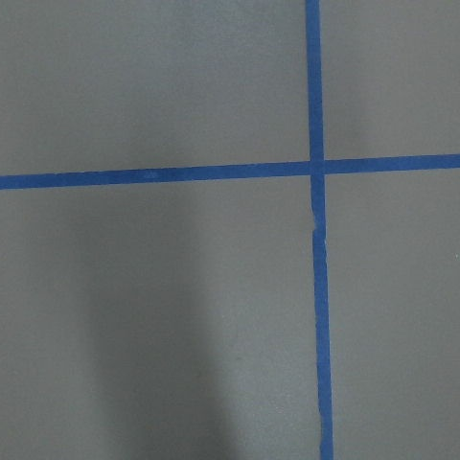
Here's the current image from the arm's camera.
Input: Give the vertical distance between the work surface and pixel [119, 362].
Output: Approx. 0.000 m.
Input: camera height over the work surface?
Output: Approx. 0.325 m.
